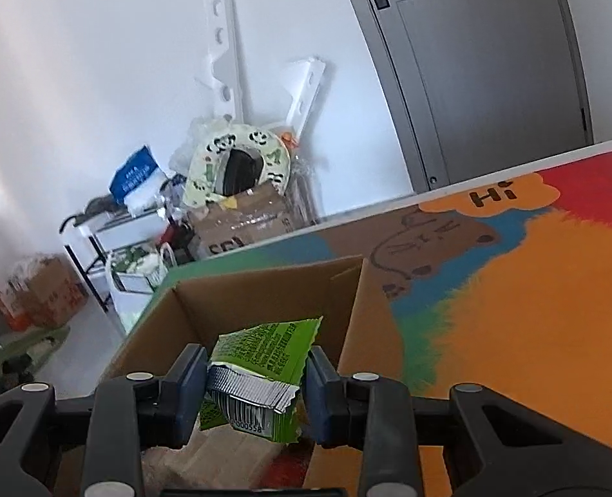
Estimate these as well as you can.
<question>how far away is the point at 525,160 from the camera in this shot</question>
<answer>~1877 millimetres</answer>
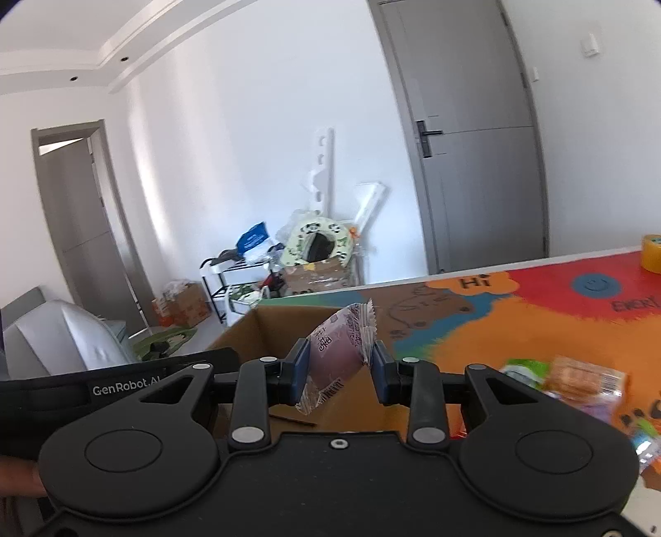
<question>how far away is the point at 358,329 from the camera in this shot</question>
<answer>~132 millimetres</answer>
